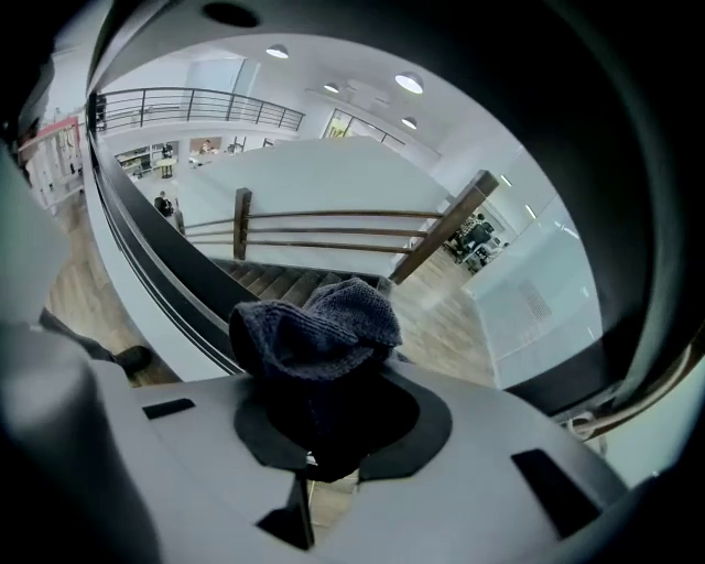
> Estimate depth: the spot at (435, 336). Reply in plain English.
The camera sees the spot at (435, 336) at a depth of 1485 mm.
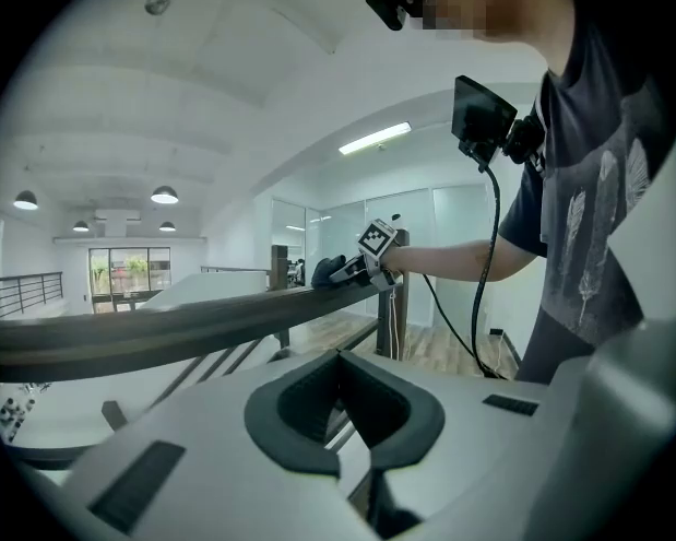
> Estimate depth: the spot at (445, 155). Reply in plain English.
The camera sees the spot at (445, 155) at a depth of 2143 mm.
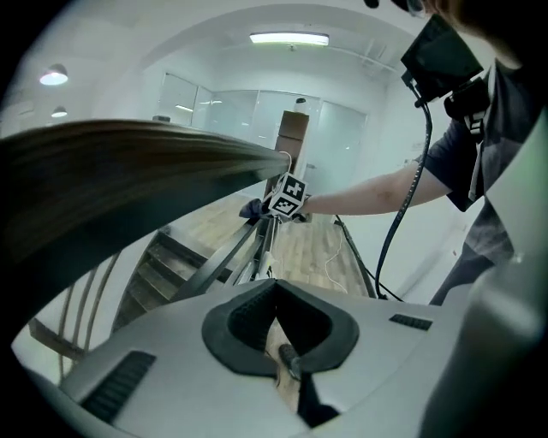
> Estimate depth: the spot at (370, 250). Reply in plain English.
The camera sees the spot at (370, 250) at a depth of 1486 mm.
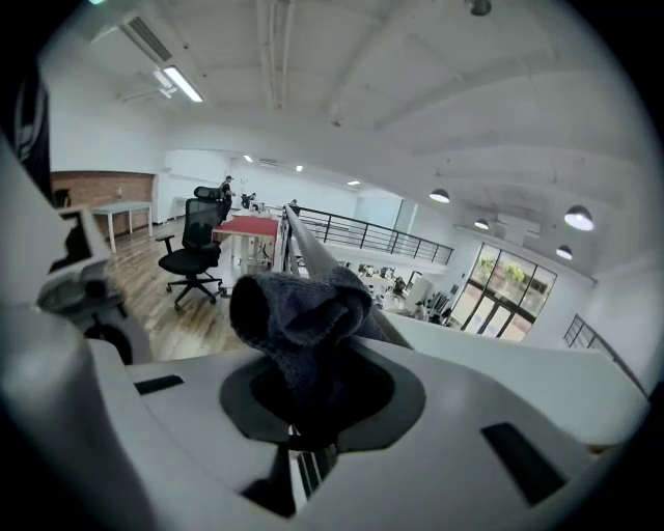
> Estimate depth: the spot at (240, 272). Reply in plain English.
The camera sees the spot at (240, 272) at a depth of 2188 mm.
